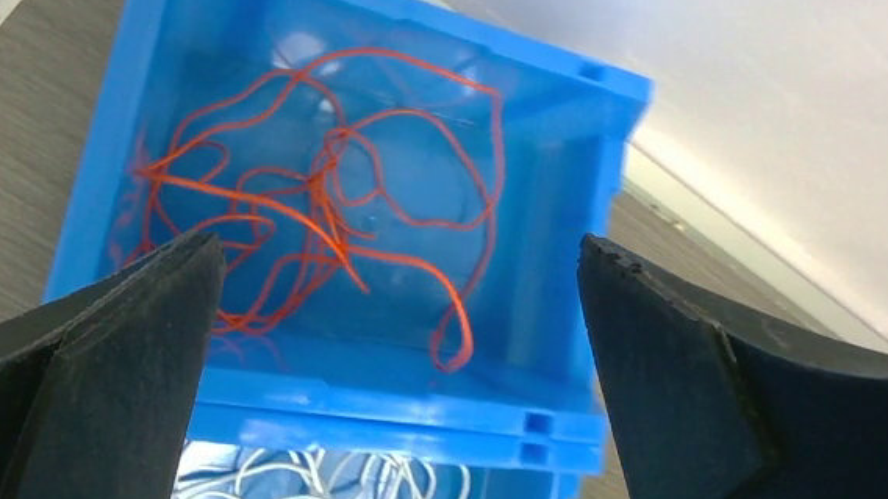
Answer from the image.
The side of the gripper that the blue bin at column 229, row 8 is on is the left.
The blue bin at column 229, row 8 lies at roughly 24.1 cm from the camera.
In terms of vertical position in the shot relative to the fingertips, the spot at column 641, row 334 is further down.
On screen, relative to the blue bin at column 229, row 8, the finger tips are lower.
